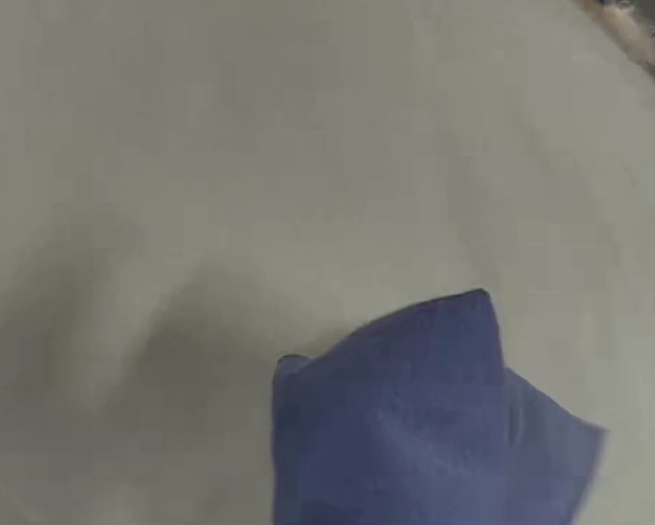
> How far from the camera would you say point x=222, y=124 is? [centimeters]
22.5cm
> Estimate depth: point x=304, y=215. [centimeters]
21.8cm
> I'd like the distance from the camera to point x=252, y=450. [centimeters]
16.6cm
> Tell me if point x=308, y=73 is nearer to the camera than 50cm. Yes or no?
yes
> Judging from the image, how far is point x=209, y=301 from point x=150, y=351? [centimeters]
3.5cm
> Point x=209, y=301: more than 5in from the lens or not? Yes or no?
yes
